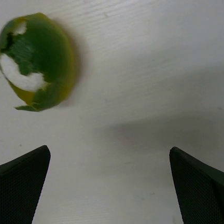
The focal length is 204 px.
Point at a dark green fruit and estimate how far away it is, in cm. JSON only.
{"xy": [37, 62], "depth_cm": 15.8}
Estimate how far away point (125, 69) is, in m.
0.198
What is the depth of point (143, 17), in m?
0.176
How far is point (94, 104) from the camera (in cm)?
22.1
